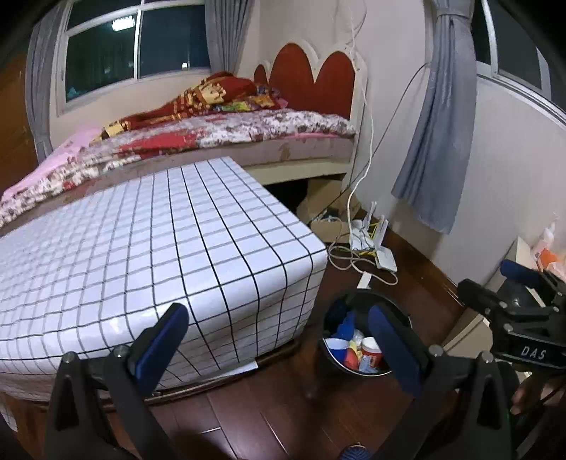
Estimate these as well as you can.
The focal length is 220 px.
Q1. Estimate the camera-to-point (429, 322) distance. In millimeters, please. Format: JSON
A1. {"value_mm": 670}

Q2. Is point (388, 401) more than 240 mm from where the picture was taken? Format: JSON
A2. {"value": true}

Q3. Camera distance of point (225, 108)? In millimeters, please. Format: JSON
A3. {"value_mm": 1283}

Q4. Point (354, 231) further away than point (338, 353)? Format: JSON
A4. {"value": true}

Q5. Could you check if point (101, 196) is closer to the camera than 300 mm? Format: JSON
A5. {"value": false}

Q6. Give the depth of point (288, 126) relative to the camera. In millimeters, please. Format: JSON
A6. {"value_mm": 830}

